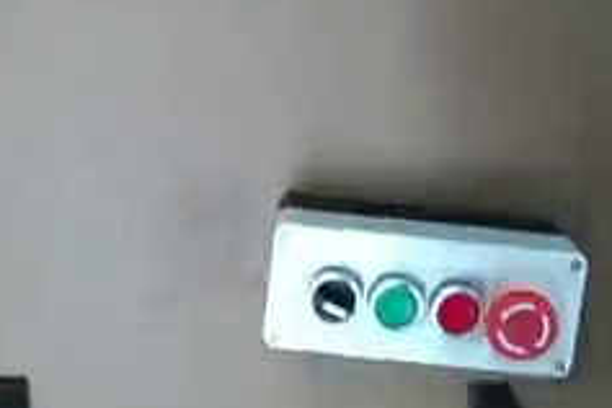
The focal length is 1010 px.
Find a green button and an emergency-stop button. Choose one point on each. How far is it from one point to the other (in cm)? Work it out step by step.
Green button: pixel (396, 306), depth ≈ 53.5 cm
Emergency-stop button: pixel (522, 321), depth ≈ 52.6 cm
Offset across the image ≈ 6.6 cm
Depth offset = 53.5 − 52.6 = 0.9 cm
Straight-line distance = √(offset across the image² + depth offset²) = √(6.6² + 0.9²) = 6.7 cm
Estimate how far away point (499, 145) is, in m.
0.60
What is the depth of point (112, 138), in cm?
60.1
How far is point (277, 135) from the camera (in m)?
0.60
